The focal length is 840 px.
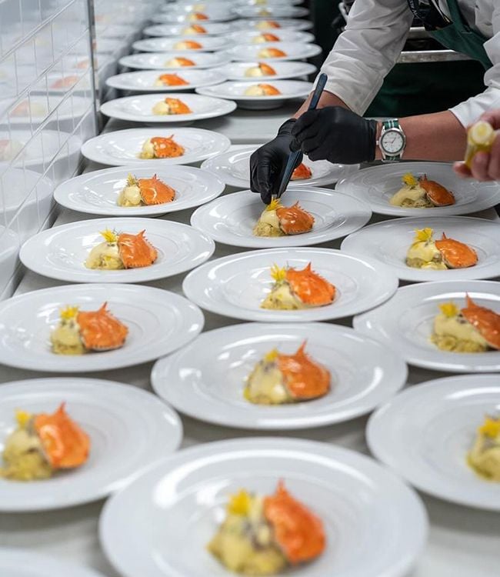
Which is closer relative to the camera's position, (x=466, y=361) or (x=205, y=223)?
(x=466, y=361)

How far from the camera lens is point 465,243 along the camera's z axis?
2094 millimetres

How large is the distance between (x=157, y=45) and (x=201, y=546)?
11.0 ft

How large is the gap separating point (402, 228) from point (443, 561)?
118cm

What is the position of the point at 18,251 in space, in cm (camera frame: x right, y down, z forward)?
(-56, -9, 203)

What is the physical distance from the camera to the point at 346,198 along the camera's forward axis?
2340 mm

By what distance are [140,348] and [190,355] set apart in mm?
101

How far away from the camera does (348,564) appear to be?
3.49 ft

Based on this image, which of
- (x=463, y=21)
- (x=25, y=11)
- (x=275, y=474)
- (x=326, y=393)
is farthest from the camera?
(x=463, y=21)

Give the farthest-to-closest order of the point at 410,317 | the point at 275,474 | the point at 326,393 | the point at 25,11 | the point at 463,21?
the point at 463,21 > the point at 25,11 > the point at 410,317 > the point at 326,393 > the point at 275,474

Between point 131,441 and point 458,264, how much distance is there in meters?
1.00

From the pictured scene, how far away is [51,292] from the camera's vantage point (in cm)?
180

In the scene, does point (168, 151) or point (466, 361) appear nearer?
point (466, 361)

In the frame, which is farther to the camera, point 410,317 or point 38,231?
point 38,231

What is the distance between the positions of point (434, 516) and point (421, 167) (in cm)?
156

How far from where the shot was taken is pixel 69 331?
160cm

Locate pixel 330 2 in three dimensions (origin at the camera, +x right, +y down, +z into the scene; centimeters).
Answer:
(56, -198, 578)

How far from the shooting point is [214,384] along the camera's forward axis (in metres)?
1.48

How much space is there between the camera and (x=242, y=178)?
99.7 inches

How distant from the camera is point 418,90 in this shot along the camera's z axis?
3.89m

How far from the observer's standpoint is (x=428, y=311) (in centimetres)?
175

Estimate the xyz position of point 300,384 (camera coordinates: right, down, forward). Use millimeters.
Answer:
(86, 163, 1424)

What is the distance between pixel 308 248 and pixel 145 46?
238 centimetres
